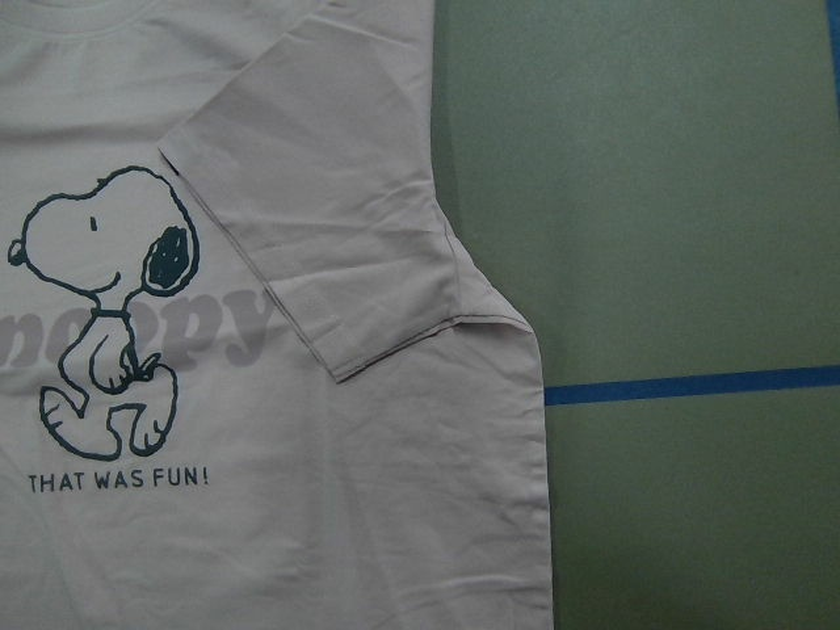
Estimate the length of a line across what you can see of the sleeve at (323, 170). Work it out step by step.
Actual size ≈ 19.4 cm
Endpoints: (284, 35), (378, 359)
Apparent size = √((378 − 284)² + (359 − 35)²) = 337 px
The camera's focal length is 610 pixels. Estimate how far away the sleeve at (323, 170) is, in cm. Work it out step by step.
Depth = focal length × actual size / apparent size = 610 × 19.4 / 337 = 35.1 cm
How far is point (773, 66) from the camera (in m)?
0.31
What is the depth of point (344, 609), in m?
0.33
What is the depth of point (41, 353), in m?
0.36
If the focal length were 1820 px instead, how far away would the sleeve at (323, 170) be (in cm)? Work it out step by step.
Depth = focal length × actual size / apparent size = 1820 × 19.4 / 337 = 104.8 cm
